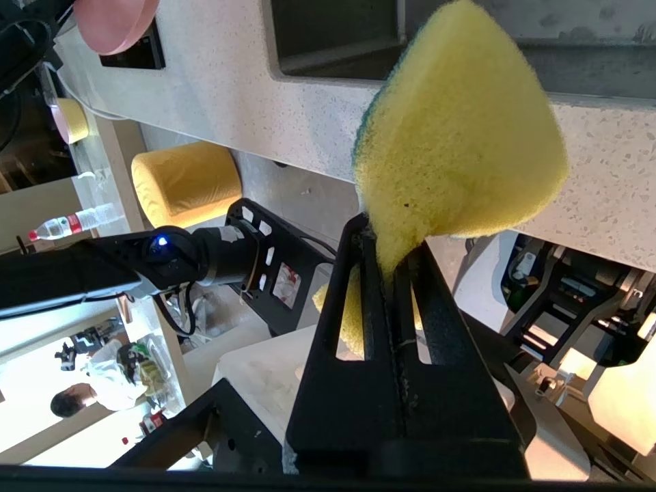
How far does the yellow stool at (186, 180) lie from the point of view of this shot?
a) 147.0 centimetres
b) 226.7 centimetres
b
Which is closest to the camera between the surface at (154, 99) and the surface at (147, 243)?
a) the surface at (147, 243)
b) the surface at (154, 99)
a
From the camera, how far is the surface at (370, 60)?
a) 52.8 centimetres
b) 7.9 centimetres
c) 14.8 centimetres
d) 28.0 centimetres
a
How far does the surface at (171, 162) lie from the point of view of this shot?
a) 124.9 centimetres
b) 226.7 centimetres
b
